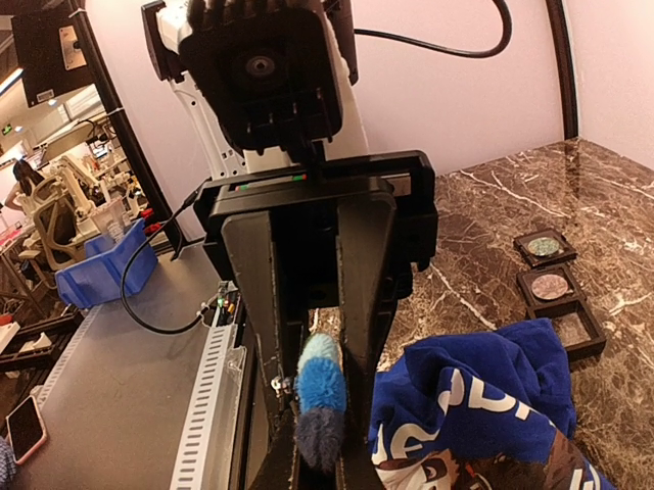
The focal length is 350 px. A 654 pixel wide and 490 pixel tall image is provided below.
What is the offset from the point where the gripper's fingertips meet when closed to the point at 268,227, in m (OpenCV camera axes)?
(-0.018, -0.059, 0.032)

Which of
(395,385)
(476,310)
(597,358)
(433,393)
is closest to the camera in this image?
(433,393)

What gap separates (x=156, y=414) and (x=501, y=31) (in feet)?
3.000

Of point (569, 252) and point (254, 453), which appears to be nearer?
point (254, 453)

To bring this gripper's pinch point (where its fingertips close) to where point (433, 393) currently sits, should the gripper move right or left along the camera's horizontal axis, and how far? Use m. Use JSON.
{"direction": "right", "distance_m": 0.061}

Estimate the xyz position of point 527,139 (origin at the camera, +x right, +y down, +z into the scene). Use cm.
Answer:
(48.9, -24.7, 69.0)

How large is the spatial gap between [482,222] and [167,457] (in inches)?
21.44

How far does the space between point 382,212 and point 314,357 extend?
5.7 centimetres

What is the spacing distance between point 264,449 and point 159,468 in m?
0.126

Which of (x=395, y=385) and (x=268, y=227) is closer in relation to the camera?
(x=268, y=227)

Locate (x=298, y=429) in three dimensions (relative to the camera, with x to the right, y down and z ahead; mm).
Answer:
(-4, 41, 71)

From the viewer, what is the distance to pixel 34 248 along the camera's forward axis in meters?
2.121

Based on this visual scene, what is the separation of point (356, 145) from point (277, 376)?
124 millimetres

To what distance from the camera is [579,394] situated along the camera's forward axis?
234 millimetres

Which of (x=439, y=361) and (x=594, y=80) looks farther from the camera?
(x=594, y=80)

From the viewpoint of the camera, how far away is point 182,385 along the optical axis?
0.408 meters

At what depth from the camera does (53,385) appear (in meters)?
0.473

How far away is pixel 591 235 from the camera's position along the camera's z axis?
15.41 inches

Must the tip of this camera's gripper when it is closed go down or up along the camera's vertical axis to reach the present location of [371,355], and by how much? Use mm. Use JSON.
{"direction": "up", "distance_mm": 18}

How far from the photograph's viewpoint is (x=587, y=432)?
0.664 ft

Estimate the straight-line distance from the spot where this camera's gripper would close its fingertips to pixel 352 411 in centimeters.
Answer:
1.1

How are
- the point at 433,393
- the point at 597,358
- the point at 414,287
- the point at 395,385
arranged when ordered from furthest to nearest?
the point at 414,287, the point at 597,358, the point at 395,385, the point at 433,393

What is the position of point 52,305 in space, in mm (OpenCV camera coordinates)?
(-2414, 548, 2521)

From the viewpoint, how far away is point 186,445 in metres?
0.324

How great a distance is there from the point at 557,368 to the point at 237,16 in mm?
323

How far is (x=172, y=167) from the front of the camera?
72.0cm

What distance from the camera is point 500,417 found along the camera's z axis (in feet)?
0.493
